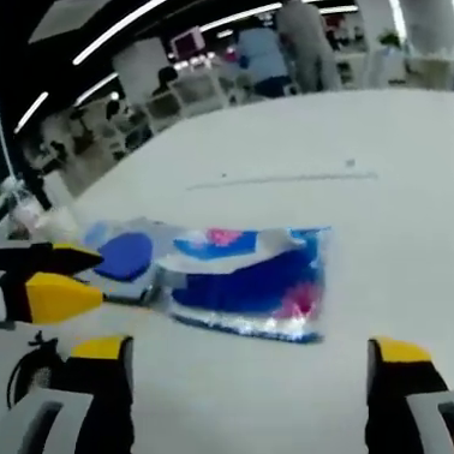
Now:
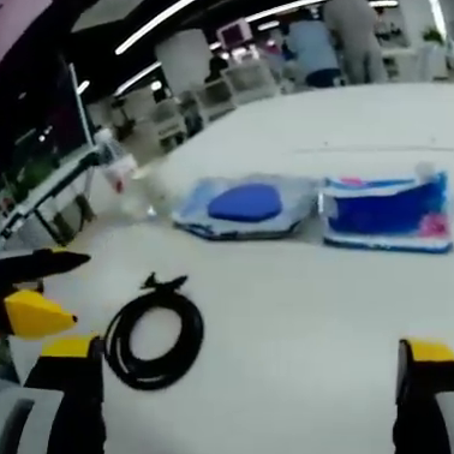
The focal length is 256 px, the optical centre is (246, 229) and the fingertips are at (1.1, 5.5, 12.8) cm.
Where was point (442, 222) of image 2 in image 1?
[311, 298]
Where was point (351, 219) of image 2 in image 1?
[198, 291]
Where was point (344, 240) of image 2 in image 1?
[189, 317]
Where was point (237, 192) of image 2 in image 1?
[116, 243]
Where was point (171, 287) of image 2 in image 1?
[51, 346]
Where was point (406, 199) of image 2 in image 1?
[259, 272]
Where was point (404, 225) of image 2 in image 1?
[259, 301]
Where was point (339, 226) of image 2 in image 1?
[185, 299]
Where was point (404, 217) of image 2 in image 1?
[259, 292]
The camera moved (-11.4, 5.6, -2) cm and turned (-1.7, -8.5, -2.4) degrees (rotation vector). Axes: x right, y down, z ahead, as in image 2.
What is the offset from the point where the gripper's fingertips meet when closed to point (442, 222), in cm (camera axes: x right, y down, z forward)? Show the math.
In image 1: (311, 298)
Lens distortion: too large to triangulate
Estimated depth ≈ 19.1 cm
Right of the camera ≈ 18.7 cm
Down from the camera ≈ -0.6 cm
Offset = (right, down, depth) - fingertips = (18.7, -0.6, 19.1) - (1.1, 5.5, 12.8) = (17.6, -6.1, 6.3) cm
Would the fingertips close on that exact spot? no
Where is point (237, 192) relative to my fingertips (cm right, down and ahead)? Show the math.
In image 1: (116, 243)
Lens distortion: too large to triangulate
Estimated depth ≈ 36.1 cm
Right of the camera = (x - centre x) × depth / focal length = (237 - 246) × 36.1 / 256 = -1.3 cm
Down from the camera = (y - centre y) × depth / focal length = (192 - 229) × 36.1 / 256 = -5.2 cm
Offset = (right, down, depth) - fingertips = (-1.3, -5.2, 36.1) - (1.1, 5.5, 12.8) = (-2.4, -10.7, 23.3) cm
Would the fingertips close on that exact spot? no
